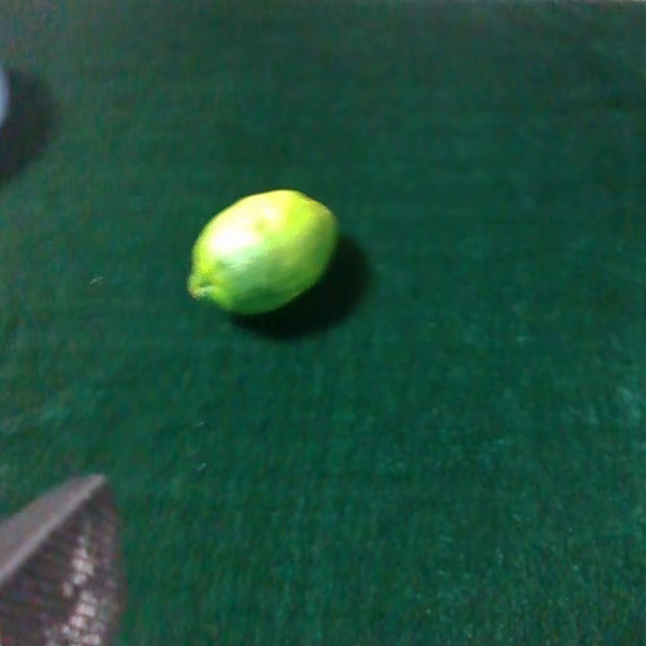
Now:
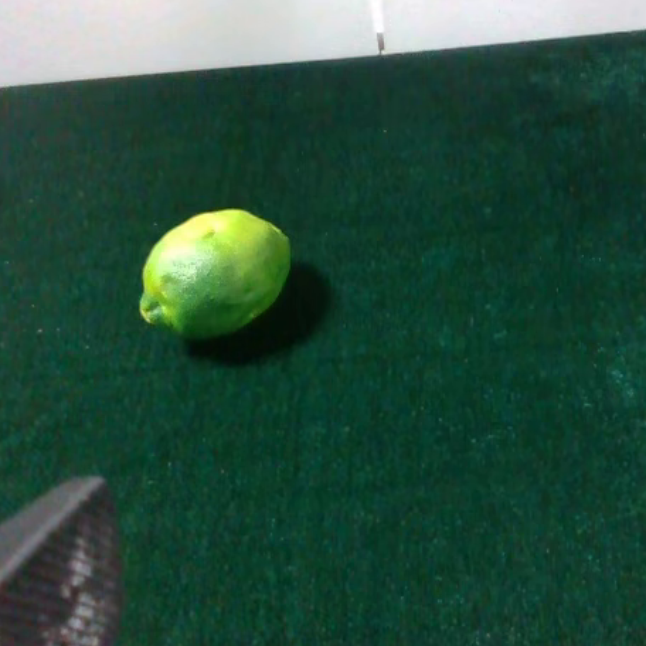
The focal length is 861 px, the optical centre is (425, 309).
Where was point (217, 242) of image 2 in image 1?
[268, 234]
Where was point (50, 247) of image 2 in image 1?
[106, 186]
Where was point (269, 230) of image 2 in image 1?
[317, 215]
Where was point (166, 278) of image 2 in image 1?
[219, 264]
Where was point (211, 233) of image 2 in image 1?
[263, 222]
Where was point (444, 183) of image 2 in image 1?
[489, 162]
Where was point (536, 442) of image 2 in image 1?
[542, 453]
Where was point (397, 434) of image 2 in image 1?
[418, 428]
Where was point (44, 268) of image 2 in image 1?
[101, 210]
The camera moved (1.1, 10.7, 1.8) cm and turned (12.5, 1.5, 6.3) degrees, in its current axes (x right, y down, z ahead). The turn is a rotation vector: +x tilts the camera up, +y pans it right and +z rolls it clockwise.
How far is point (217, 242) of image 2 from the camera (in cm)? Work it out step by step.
In image 1: (268, 234)
Lens distortion: small
With the camera's turn undone = (268, 234) rotated by (-12.5, -1.5, -6.3) degrees = (246, 442)
Shift in y = 442 − 242 = 200 px
Pixels from centre = 442 − 309 = 133 px
Depth = (focal length × move down − pixels from centre × move ahead) ÷ shift = (861 × 10.7 − 133 × 1.8) ÷ 200 = (9212.7 − 239.4) ÷ 200 = 8973.3 ÷ 200 = 44.9 cm
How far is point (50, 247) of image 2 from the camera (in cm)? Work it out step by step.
In image 1: (106, 186)
Lens distortion: small
With the camera's turn undone = (106, 186) rotated by (-12.5, -1.5, -6.3) degrees = (80, 411)
Shift in y = 411 − 247 = 164 px
Pixels from centre = 411 − 309 = 102 px
Depth = (focal length × move down − pixels from centre × move ahead) ÷ shift = (861 × 10.7 − 102 × 1.8) ÷ 164 = (9212.7 − 183.6) ÷ 164 = 9029.1 ÷ 164 = 55.1 cm
